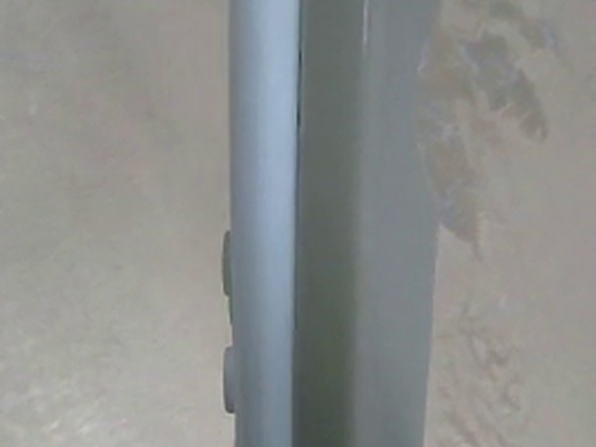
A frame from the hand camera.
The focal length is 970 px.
Question: Which is at less depth: the remote control at 331,166 or point 492,240? Use a full sentence.
Answer: Of the remote control at 331,166 and point 492,240, nearest the camera position is the remote control at 331,166.

Question: Depth reading at point 54,385? Use a full sentence.
Answer: Measured from the camera, point 54,385 is 30.9 cm away.

Question: What's the depth to point 320,365? Use a full sentence.
Answer: Point 320,365 lies at roughly 9.0 cm from the camera.

Question: How far from the camera would you say point 371,188 is? Use a full sentence.
Answer: Point 371,188 sits 8.8 cm from the camera.

Question: Tell me if point 34,72 is beyond 20 cm from the camera. Answer yes or no.
Answer: Yes.

Question: Can you estimate how far point 215,117 is from the remote control at 331,166? Use a full sentence.
Answer: distance from the remote control at 331,166 to point 215,117 is roughly 29.3 cm

